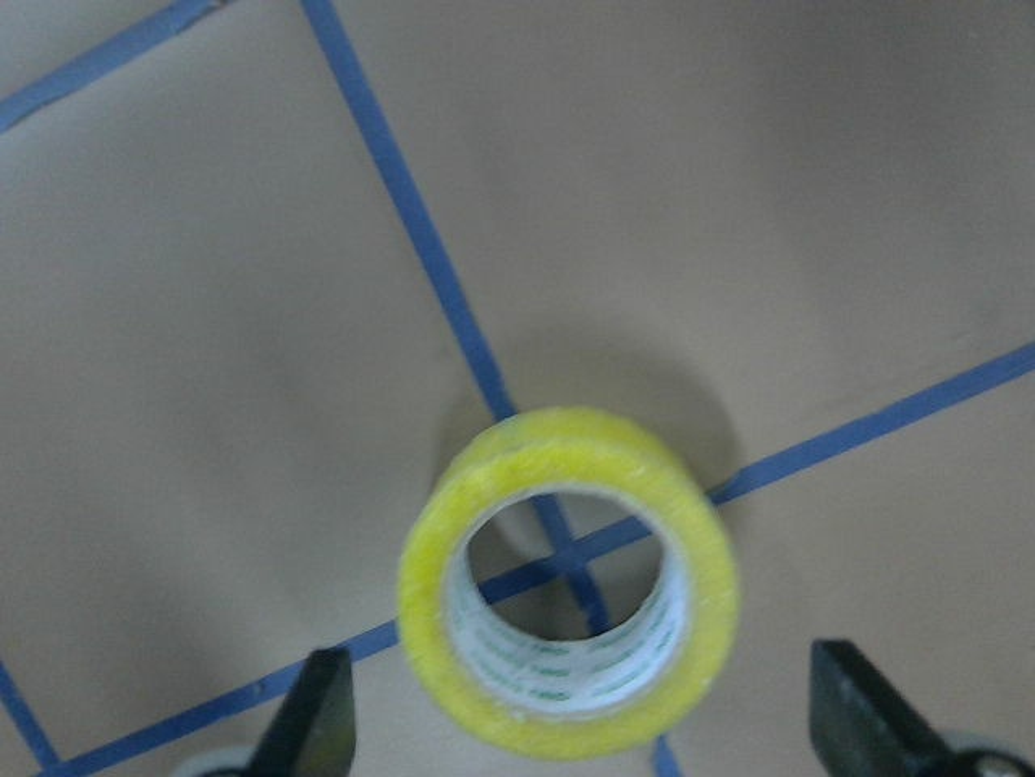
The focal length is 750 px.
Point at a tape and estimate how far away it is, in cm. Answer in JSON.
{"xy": [570, 700], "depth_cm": 25.3}
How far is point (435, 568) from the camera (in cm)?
23.4
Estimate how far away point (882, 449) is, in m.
0.274
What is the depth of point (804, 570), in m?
0.283
